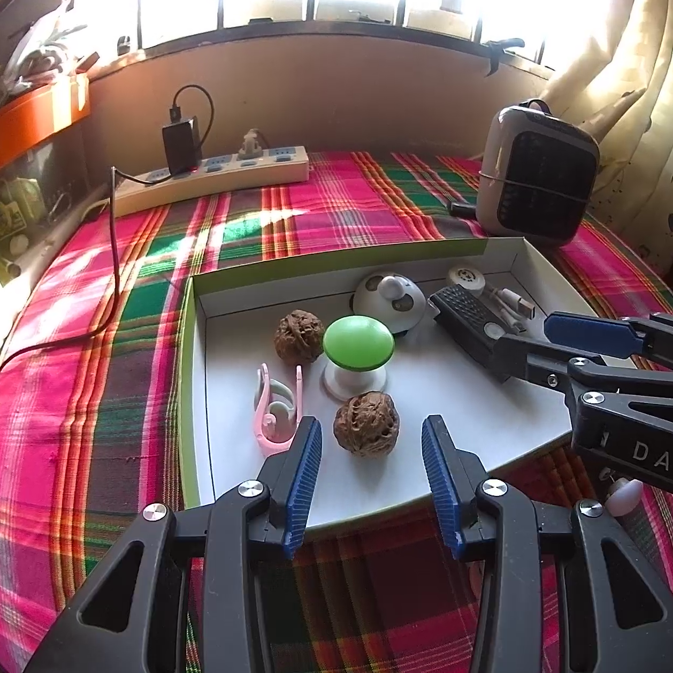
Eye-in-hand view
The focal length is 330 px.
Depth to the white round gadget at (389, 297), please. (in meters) 0.190 m.
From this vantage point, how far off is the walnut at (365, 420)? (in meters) 0.130 m.
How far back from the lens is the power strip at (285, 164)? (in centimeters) 32.5 cm.
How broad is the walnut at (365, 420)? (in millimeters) 27 mm.
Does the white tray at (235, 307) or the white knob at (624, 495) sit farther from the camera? The white tray.
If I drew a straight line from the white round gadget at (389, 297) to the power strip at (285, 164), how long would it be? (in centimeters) 24.5 cm.
